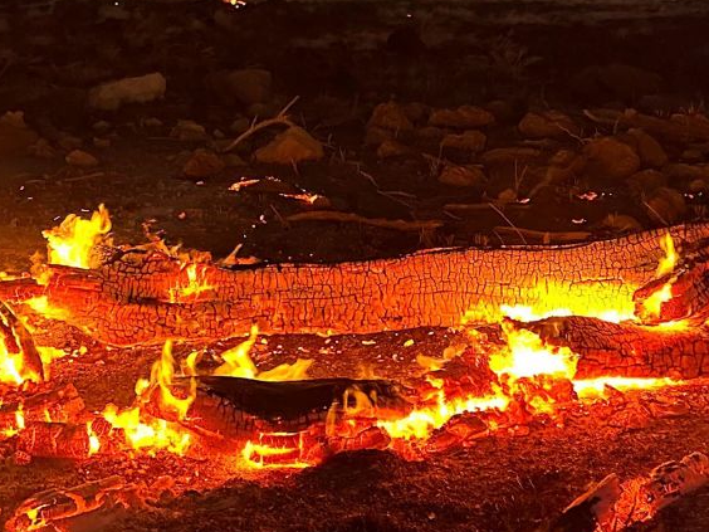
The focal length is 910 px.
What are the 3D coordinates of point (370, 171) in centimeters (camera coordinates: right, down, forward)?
(14, -85, 821)

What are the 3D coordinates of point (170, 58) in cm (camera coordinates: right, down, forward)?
(-270, -303, 1329)

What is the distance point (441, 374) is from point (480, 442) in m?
0.36

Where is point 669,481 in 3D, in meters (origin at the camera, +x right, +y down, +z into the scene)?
(1.02, 0.70, 2.97)

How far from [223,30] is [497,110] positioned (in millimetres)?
6884

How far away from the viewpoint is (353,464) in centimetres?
331

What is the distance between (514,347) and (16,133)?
6.34 m

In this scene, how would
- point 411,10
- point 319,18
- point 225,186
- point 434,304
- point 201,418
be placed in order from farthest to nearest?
point 411,10
point 319,18
point 225,186
point 434,304
point 201,418

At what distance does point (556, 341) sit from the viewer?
3.87m

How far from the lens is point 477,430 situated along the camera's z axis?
350 cm

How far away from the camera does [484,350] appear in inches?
154

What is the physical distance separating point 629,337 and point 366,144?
5.45 metres

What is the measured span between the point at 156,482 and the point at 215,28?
13752mm

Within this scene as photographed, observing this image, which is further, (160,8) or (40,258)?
(160,8)

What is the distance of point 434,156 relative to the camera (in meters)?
8.67

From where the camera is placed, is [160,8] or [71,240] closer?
[71,240]

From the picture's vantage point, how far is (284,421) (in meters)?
3.33

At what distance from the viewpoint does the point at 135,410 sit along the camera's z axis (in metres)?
3.48

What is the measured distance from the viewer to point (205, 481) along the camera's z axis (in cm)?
321

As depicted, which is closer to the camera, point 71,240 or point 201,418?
point 201,418

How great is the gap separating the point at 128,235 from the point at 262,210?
1.07 metres

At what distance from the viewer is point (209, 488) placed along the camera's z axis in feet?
10.4

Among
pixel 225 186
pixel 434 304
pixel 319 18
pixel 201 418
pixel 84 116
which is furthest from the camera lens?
pixel 319 18
